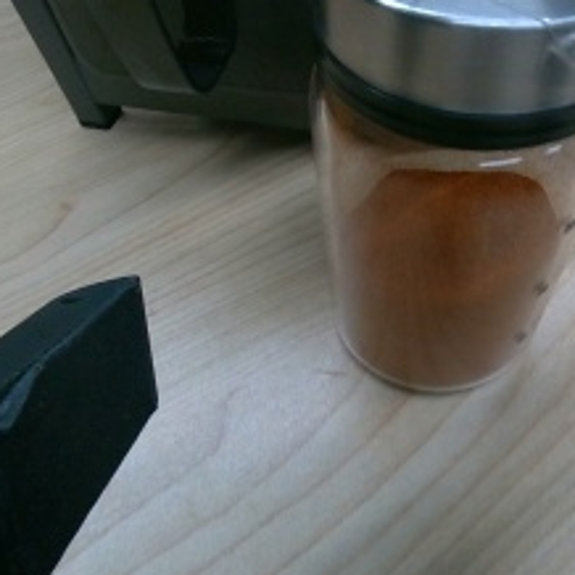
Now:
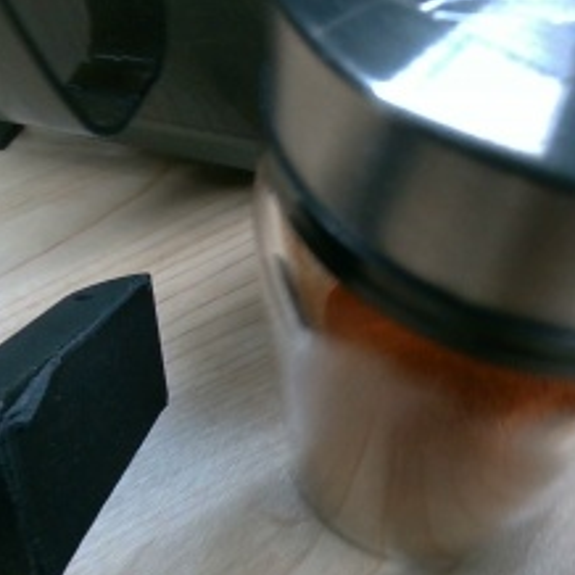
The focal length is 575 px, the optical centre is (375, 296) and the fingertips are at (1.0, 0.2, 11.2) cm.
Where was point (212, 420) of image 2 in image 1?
[277, 308]
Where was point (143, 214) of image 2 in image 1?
[218, 169]
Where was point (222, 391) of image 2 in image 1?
[284, 288]
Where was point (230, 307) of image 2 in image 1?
[288, 231]
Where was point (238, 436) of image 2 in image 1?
[297, 317]
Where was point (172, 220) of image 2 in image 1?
[239, 172]
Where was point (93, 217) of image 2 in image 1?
[180, 173]
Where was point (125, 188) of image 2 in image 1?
[202, 151]
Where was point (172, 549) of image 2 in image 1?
[251, 395]
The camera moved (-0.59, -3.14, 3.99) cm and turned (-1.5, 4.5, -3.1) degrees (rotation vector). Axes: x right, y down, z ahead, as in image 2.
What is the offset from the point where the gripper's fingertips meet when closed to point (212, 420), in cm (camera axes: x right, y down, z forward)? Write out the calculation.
In image 1: (277, 308)
Lens distortion: small
Without the rotation = (277, 308) rotated by (1.5, -4.5, 3.1) degrees = (230, 286)
Parallax in y = 286 - 420 = -134 px
Pixels from centre = 286 - 296 = -10 px
Depth = (focal length × move down - pixels from centre × move ahead) / parallax = (575 × (-3.14) - (-10) × 3.99) / (-134) = (-1805.5 - (-39.9)) / (-134) = -1765.6 / (-134) = 13.2 cm
Right of the camera = (x - centre x) × depth / focal length = (212 - 375) × 13.2 / 575 = -3.7 cm
Down from the camera = (y - centre y) × depth / focal length = (420 - 296) × 13.2 / 575 = 2.8 cm
From the fingertips = (right, down, depth) - fingertips = (-3.7, 2.8, 13.2) - (1.0, 0.2, 11.2) = (-4.7, 2.6, 2.0) cm
Between the fingers? no
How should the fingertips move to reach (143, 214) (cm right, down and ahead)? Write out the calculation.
In image 1: (218, 169)
Lens distortion: small
Without the rotation = (218, 169) rotated by (1.5, -4.5, 3.1) degrees = (175, 140)
Parallax in y = 140 - 214 = -74 px
Pixels from centre = 140 - 296 = -156 px
Depth = (focal length × move down - pixels from centre × move ahead) / parallax = (575 × (-3.14) - (-156) × 3.99) / (-74) = (-1805.5 - (-622.44)) / (-74) = -1183.06 / (-74) = 16.0 cm
Right of the camera = (x - centre x) × depth / focal length = (143 - 375) × 16.0 / 575 = -6.5 cm
Down from the camera = (y - centre y) × depth / focal length = (214 - 296) × 16.0 / 575 = -2.3 cm
From the fingertips = (right, down, depth) - fingertips = (-6.5, -2.3, 16.0) - (1.0, 0.2, 11.2) = (-7.5, -2.5, 4.8) cm
Between the fingers? no
